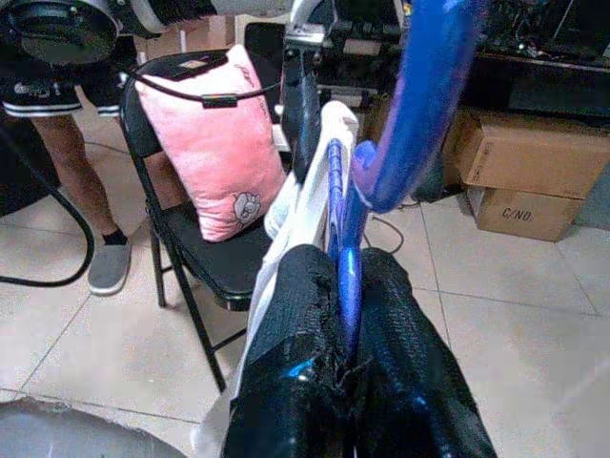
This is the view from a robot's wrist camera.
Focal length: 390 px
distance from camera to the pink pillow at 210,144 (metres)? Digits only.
0.786
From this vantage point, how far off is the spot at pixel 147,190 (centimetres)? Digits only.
81.4
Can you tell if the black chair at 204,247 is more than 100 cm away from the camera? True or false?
False
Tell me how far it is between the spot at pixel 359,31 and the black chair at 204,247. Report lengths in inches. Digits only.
28.9
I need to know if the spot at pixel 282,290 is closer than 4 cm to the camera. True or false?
False
